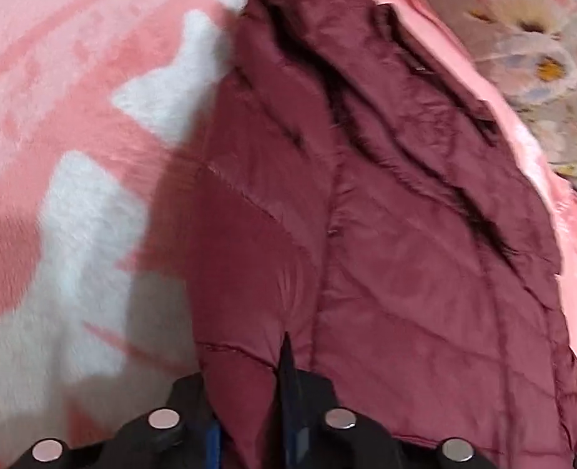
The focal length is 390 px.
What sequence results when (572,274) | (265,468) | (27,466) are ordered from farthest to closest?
(572,274), (265,468), (27,466)

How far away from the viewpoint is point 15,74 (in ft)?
0.380

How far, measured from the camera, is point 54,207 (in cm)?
10.9

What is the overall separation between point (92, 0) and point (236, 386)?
7.84 inches

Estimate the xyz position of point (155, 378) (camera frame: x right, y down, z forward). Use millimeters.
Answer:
(-41, 45, 108)

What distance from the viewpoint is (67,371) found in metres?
0.091

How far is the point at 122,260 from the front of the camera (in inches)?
4.63

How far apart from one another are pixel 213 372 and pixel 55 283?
2.20 inches

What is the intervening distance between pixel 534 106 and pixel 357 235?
2.657ft

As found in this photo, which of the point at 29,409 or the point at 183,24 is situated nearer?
the point at 29,409

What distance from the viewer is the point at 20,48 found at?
0.397 feet

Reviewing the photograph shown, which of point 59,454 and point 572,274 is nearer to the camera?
point 59,454

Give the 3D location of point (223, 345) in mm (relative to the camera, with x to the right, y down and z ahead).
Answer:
(-17, 30, 99)

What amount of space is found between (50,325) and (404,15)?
608 millimetres

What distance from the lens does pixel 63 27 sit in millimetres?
140

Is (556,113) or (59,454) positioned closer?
(59,454)

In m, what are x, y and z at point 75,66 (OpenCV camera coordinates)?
(-0.090, -0.074, 0.135)

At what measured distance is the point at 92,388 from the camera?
0.309 ft

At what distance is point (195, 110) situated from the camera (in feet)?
0.550

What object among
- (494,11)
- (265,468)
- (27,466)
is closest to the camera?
(27,466)

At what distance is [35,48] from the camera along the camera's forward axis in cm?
12.6

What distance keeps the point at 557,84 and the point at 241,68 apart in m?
0.768

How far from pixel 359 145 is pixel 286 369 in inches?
5.57
